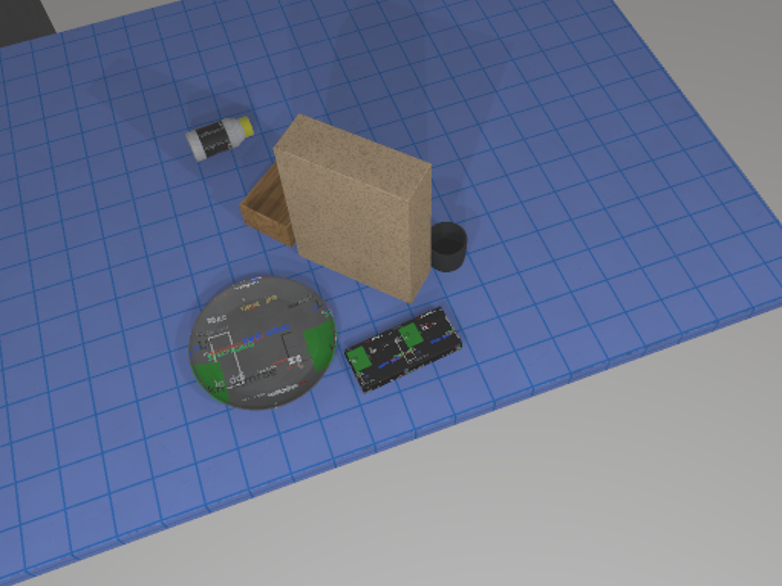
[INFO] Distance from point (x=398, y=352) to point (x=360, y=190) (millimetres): 228 mm
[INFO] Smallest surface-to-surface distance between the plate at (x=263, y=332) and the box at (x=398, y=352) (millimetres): 10 mm
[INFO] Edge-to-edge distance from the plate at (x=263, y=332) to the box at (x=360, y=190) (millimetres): 44 mm
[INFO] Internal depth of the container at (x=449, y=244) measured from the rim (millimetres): 41 mm
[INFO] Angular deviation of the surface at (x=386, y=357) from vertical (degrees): 90 deg
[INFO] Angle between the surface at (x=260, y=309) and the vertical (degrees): 90 deg
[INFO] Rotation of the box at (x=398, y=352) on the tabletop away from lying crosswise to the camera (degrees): 26 deg
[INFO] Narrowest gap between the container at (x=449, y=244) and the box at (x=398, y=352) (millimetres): 60 mm
